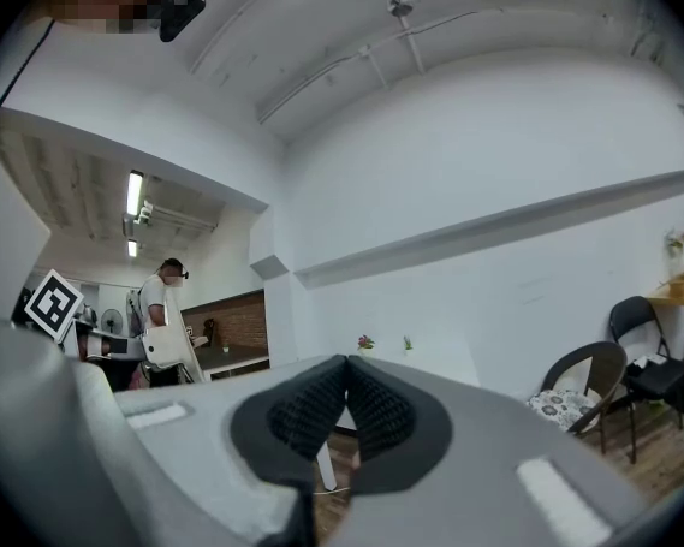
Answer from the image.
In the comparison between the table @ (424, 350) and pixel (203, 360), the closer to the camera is the table @ (424, 350).
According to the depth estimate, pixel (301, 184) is 1.68 meters from the camera.
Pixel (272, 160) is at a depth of 1.73 meters.
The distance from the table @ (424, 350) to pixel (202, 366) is 1.84 meters.
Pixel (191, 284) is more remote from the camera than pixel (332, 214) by 2.03 meters.
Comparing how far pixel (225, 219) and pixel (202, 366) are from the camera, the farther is pixel (225, 219).
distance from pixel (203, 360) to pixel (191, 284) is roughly 2.83 meters
